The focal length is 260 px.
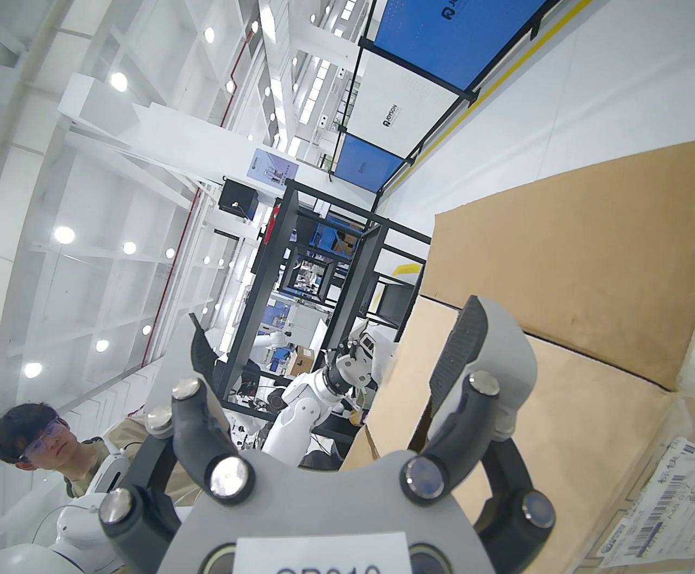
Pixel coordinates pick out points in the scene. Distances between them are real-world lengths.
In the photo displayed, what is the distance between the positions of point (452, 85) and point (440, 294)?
2.924m

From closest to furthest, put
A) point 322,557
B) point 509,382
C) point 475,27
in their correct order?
point 322,557 < point 509,382 < point 475,27

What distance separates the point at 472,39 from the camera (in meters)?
1.885

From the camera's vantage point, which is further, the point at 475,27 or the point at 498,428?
the point at 475,27

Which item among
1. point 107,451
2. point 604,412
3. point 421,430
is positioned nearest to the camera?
point 604,412

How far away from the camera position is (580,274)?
0.153 meters

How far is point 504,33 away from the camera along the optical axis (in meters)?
1.752

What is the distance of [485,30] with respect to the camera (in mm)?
1782

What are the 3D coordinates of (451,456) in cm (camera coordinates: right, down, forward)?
(2.7, 4.1, 6.2)

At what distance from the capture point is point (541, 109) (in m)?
1.391

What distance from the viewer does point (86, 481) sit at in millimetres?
725

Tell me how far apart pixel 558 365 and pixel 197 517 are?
19.5 cm

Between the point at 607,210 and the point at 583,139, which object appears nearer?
the point at 607,210

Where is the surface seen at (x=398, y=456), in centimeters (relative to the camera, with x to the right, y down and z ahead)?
(1.5, 4.2, 6.3)

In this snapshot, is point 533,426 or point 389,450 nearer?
point 533,426

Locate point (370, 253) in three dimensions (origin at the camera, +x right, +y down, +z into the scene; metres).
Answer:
(0.110, -0.112, 0.915)

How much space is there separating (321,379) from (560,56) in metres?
2.214

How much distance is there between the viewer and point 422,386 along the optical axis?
0.960 feet

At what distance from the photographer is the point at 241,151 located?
3313mm

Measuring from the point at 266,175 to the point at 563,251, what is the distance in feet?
12.159

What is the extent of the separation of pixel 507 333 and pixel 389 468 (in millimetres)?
53

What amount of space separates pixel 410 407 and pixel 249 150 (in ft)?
12.375

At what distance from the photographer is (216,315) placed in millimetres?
5495
